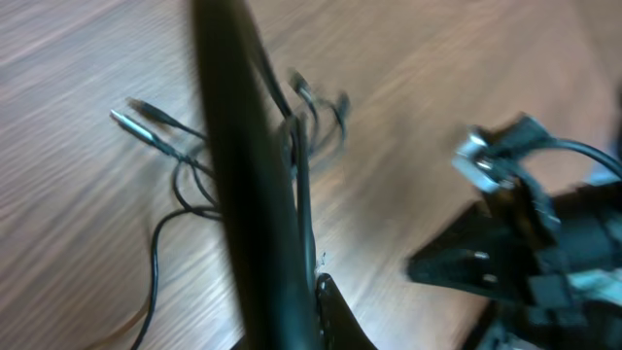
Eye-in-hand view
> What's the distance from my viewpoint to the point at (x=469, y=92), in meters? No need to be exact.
0.48 meters
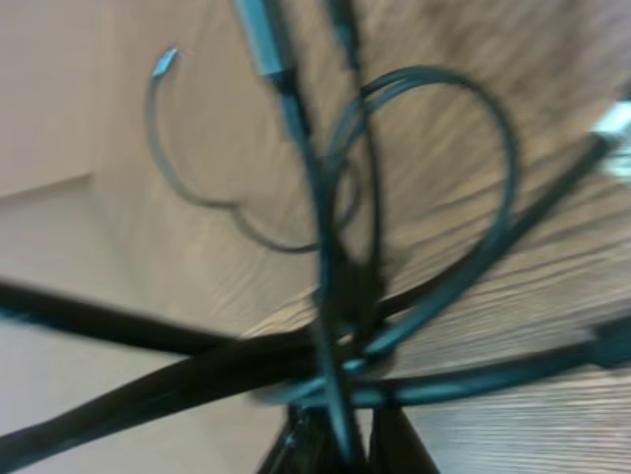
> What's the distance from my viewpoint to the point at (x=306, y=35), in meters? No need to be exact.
0.28 meters
